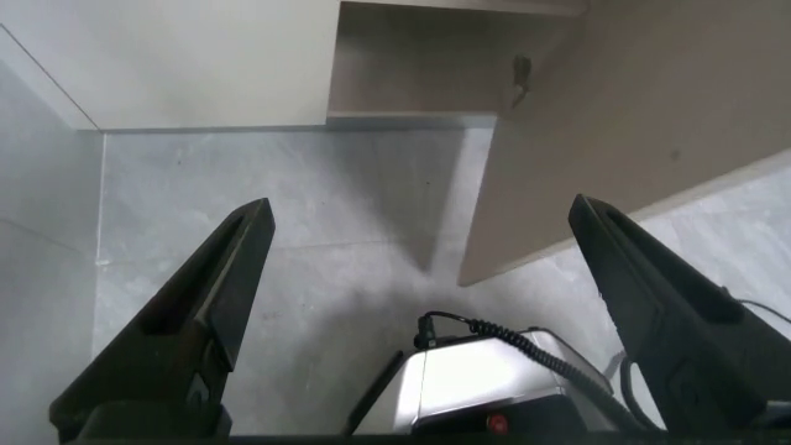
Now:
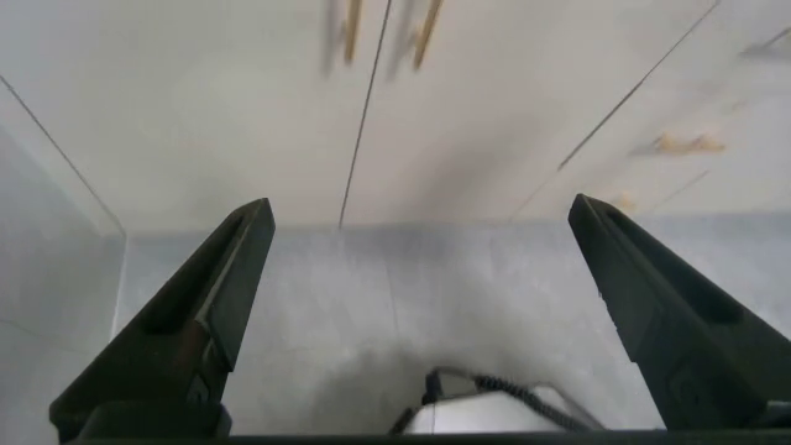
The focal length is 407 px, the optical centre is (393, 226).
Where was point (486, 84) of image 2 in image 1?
out of view
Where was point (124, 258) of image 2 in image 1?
[100, 155]
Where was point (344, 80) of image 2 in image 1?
out of view
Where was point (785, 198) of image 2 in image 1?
out of view
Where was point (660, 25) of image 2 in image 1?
out of view
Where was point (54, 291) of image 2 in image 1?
[21, 180]
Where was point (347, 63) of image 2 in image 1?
out of view
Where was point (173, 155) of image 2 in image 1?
[127, 28]
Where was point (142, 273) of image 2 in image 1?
[121, 170]
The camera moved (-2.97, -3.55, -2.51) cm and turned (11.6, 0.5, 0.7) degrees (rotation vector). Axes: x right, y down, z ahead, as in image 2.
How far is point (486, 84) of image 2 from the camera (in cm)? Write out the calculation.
Match in image 1: out of view, so can't triangulate
Depth by eye ≈ 52.8 cm
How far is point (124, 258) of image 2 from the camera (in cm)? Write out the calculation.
Match in image 1: (100, 155)
Lens distortion: small
With the camera's turn undone = (100, 155) rotated by (-11.6, -0.5, -0.7) degrees = (98, 241)
Disparity in x = 98 − 124 = -26 px
Pixels from centre = 98 − 393 = -295 px
Depth = (focal length × move right − pixels from centre × move ahead) ÷ disparity = (407 × (-2.97) − (-295) × (-2.51)) ÷ (-26) = (-1208.79 − 740.45) ÷ (-26) = -1949.24 ÷ (-26) = 75.0 cm
